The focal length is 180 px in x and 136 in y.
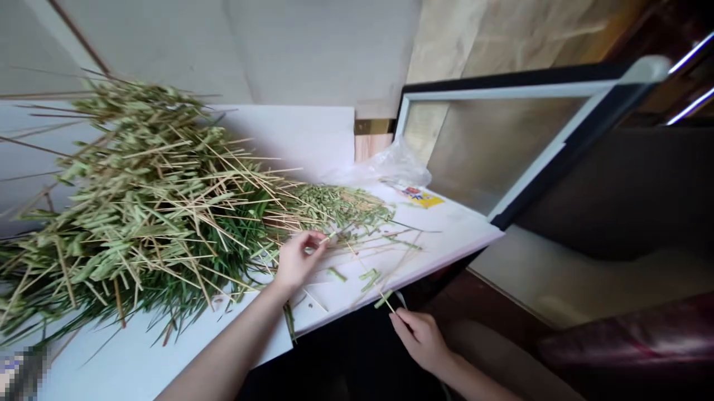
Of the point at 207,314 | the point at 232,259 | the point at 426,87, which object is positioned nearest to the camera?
the point at 207,314

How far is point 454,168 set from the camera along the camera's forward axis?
27.50 inches

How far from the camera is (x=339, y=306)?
304 millimetres

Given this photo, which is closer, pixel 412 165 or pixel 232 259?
pixel 232 259

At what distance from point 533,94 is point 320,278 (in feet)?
3.351

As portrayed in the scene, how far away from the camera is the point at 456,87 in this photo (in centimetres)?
58.0

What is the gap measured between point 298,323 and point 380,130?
102.5 centimetres

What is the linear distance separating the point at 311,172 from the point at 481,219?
0.624 meters

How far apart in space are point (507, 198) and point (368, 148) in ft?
1.771

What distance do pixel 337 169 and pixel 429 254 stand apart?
0.531 metres

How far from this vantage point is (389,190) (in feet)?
2.301

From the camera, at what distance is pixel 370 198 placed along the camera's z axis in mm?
643

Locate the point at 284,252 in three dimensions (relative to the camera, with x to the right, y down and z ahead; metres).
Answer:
(-0.109, 0.108, 0.297)

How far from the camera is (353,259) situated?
1.288 feet

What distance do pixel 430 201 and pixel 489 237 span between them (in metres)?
0.223

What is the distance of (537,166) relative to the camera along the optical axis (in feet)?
1.255

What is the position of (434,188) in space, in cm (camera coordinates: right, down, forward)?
(34.5, -8.1, 72.2)

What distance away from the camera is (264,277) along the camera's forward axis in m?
0.345

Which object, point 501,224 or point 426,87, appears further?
point 426,87

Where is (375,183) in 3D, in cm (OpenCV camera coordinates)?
(11.0, -11.2, 75.9)

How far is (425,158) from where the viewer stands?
66.6cm

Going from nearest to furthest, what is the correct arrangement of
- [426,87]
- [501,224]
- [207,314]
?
1. [207,314]
2. [501,224]
3. [426,87]
